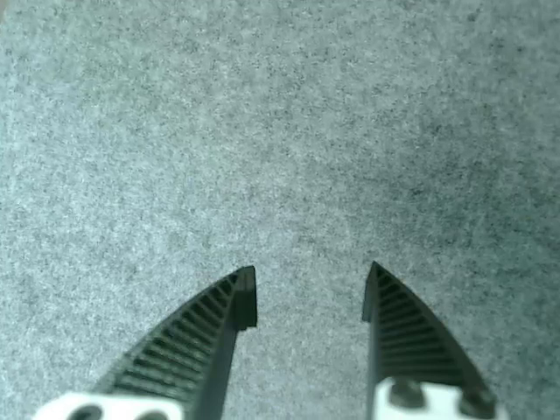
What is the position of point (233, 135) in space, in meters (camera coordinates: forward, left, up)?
(0.198, 0.020, 0.036)

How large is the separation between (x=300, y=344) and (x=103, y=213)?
12.0cm

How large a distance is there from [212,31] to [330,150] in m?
0.084

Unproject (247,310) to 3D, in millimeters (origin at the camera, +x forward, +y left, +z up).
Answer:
(121, 8, -31)

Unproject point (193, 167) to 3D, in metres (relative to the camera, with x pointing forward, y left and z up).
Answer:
(0.201, 0.040, 0.020)

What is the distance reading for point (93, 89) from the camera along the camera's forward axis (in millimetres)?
210

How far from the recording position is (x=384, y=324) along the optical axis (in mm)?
99

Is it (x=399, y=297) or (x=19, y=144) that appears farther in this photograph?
(x=19, y=144)

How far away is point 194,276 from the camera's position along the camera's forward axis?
0.202m

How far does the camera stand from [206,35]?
0.201 m

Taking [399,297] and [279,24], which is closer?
[399,297]

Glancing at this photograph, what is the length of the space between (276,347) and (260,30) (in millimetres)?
155

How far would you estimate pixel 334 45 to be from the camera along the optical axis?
19.2 centimetres

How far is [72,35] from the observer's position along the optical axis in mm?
212

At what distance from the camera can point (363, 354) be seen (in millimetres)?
189

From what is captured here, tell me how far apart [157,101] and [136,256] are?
0.263 feet

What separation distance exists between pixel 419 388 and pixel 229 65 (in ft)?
0.554

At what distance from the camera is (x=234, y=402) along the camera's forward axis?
19.7 centimetres

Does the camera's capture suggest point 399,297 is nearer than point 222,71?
Yes

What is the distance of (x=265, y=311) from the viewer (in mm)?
194

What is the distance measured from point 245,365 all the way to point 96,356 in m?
0.081
